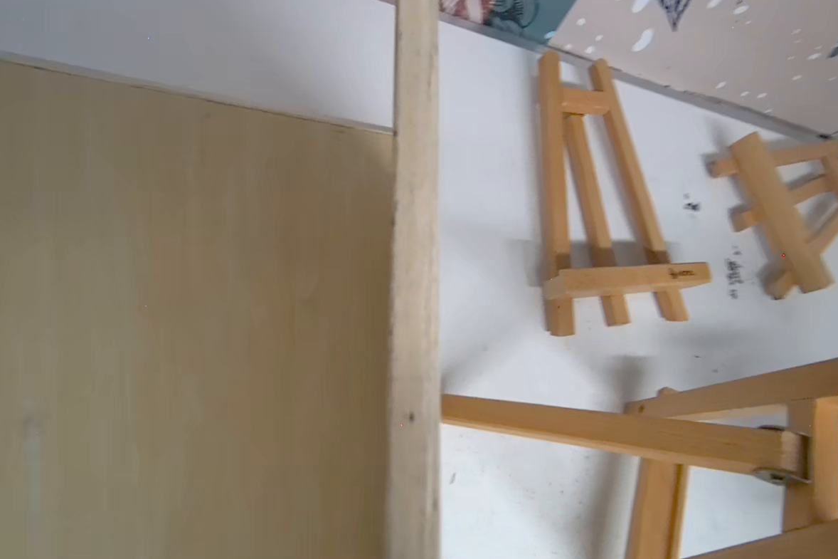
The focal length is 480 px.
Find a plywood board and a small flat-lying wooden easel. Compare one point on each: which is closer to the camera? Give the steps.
Plywood board: at (75, 534), depth ≈ 27.6 cm
Small flat-lying wooden easel: at (777, 199), depth ≈ 57.0 cm
Comparison: 27.6 < 57.0
Closer: plywood board
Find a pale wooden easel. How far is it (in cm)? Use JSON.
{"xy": [829, 549], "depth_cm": 19.4}
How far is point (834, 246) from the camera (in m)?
0.676
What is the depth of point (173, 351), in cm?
31.3
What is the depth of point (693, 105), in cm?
62.4
